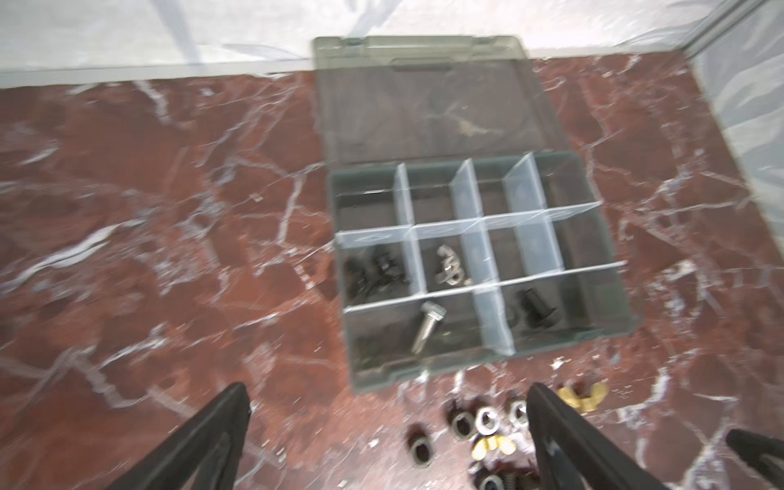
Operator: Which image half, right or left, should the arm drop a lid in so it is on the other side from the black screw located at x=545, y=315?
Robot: Left.
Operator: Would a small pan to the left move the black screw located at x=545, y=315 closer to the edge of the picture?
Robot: Yes.
